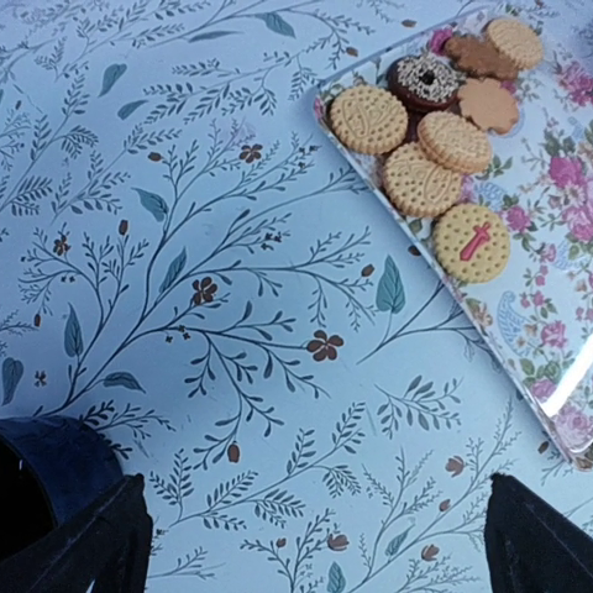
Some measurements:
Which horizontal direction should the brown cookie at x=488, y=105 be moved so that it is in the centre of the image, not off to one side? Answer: left
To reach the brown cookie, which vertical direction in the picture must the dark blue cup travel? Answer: up
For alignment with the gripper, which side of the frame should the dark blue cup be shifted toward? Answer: right
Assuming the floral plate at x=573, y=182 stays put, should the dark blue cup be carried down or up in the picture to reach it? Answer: up
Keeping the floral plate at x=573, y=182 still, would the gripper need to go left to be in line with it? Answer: No.
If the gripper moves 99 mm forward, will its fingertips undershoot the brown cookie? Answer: Yes.
